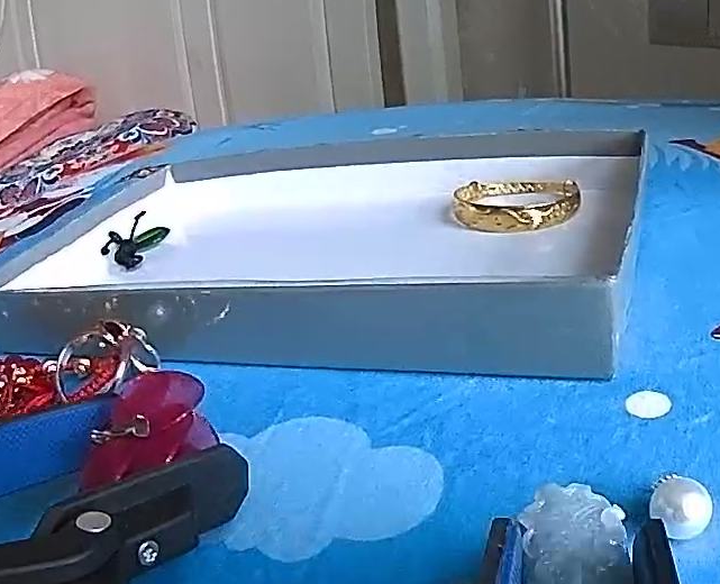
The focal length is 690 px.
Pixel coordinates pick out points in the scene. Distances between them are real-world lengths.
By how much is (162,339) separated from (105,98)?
1282 millimetres

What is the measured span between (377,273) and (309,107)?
0.85 meters

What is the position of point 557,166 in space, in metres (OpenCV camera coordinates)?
(0.096, -0.064, 0.334)

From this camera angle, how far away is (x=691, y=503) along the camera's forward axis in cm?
12.9

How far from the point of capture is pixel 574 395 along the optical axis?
188mm

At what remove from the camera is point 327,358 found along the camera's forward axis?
227 mm

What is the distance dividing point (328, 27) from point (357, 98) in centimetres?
12.1

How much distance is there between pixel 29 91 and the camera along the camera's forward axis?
4.118 ft

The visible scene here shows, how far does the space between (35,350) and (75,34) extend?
4.271 feet

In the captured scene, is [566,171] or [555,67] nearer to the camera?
[566,171]

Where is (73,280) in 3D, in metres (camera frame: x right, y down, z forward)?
(-0.162, -0.010, 0.364)

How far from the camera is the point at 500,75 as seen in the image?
0.94 m

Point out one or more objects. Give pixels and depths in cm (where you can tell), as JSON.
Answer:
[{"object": "pearl", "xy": [681, 505]}, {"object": "pale jade pendant", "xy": [574, 573], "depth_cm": 10.2}]

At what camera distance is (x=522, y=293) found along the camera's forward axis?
18.5 centimetres

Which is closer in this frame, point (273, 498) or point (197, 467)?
point (197, 467)

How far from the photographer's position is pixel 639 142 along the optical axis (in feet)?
1.02

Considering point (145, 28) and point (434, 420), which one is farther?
point (145, 28)

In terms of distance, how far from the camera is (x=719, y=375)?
0.592ft
